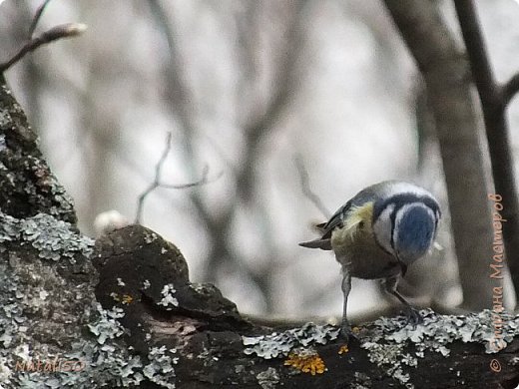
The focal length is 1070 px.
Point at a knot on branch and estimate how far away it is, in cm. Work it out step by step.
Location: (157, 291)
Edge pixels: (95, 245), (237, 335)
Size in pixels = √((237 − 95)² + (335 − 245)²) = 168 px
Actual size ≈ 6.3 cm
Distance from the camera = focal length × actual size ÷ size in pixels = 1070 × 6.3 ÷ 168 = 40.1 cm
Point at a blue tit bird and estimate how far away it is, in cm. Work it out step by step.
Location: (381, 236)
Edge pixels: (341, 330), (419, 187)
Size in pixels = √((419 − 341)² + (330 − 187)²) = 163 px
Actual size ≈ 6.9 cm
Distance from the camera = focal length × actual size ÷ size in pixels = 1070 × 6.9 ÷ 163 = 45.3 cm
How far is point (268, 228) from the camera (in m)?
0.657
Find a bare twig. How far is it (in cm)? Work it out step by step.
Location: (166, 186)
Edge pixels: (135, 217), (206, 165)
Size in pixels = √((206 − 135)² + (217 − 165)²) = 88 px
Actual size ≈ 4.4 cm
Distance from the camera = focal length × actual size ÷ size in pixels = 1070 × 4.4 ÷ 88 = 53.5 cm
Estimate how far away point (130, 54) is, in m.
0.660
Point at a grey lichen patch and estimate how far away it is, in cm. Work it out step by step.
Location: (288, 340)
Edge pixels: (244, 350), (338, 330)
Size in pixels = √((338 − 244)² + (350 − 330)²) = 96 px
Actual size ≈ 3.6 cm
Distance from the camera = focal length × actual size ÷ size in pixels = 1070 × 3.6 ÷ 96 = 40.1 cm
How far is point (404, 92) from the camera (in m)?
0.578
